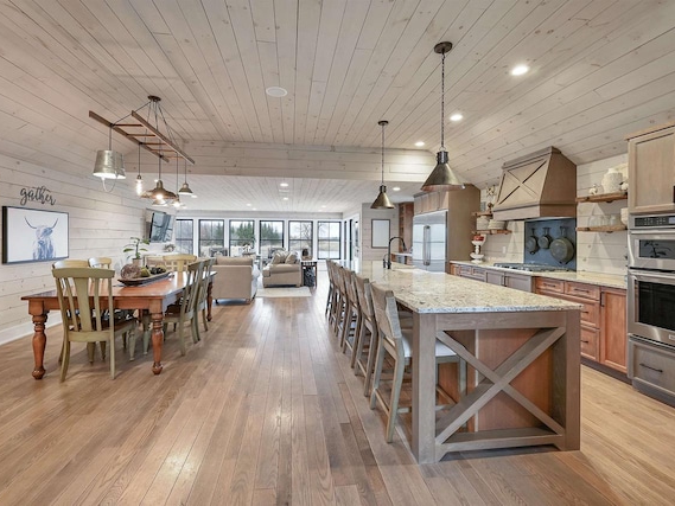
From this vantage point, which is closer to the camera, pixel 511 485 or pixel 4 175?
pixel 511 485

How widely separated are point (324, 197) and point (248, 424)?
21.9ft

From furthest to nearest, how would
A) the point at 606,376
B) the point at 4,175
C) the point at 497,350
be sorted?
the point at 4,175 → the point at 606,376 → the point at 497,350

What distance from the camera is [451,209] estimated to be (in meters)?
6.20

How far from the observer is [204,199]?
9022mm

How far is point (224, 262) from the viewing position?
22.2 ft

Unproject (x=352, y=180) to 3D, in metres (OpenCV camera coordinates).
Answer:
(0.25, -1.20, 5.65)

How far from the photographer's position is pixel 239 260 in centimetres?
679

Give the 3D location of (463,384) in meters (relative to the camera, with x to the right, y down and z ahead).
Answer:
(0.82, 0.86, 2.26)

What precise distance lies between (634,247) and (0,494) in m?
4.42

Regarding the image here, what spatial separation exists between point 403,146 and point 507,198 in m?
1.73

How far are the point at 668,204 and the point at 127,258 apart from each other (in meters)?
7.73

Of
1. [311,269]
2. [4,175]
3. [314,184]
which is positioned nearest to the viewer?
[4,175]

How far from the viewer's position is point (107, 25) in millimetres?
2407

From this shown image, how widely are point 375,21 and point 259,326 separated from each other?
3.88 meters

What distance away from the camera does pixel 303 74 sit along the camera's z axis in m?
3.16

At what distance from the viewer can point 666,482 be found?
5.92ft

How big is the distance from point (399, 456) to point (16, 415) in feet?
8.61

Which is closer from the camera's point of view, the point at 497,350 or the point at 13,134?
the point at 497,350

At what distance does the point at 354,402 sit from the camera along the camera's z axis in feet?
8.58

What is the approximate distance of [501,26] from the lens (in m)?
2.50

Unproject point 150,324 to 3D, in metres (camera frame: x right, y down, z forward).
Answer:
(-2.30, 0.87, 4.09)

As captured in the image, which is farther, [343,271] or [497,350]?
[343,271]
